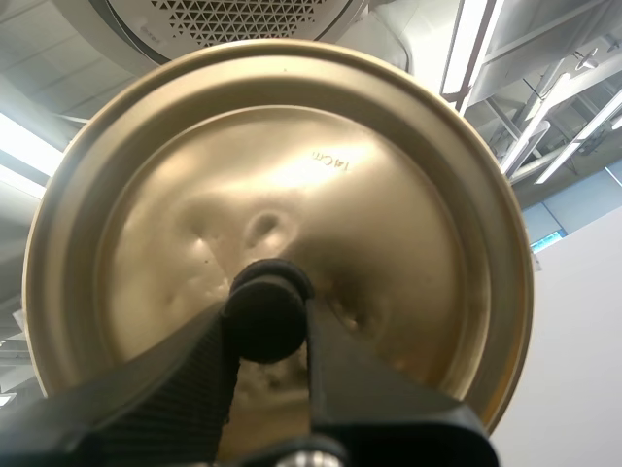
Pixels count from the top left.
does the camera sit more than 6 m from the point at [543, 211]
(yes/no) no
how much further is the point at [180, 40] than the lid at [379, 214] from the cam Relative to the camera, the point at [180, 40] is deeper than the lid at [379, 214] by 0.467 m.
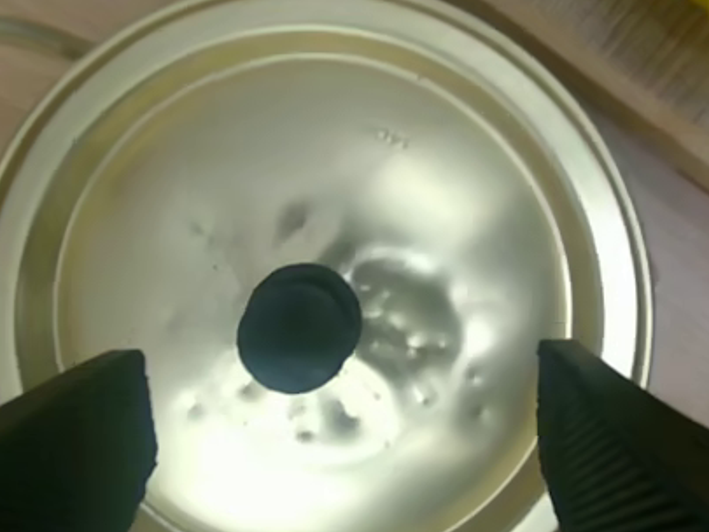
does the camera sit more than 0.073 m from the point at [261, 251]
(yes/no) yes
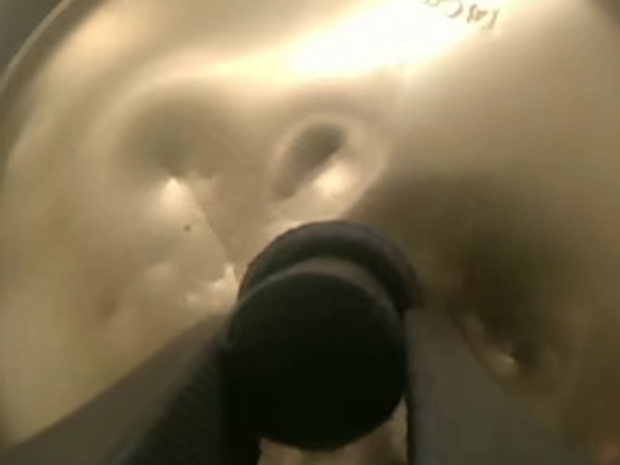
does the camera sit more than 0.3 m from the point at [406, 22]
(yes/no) no
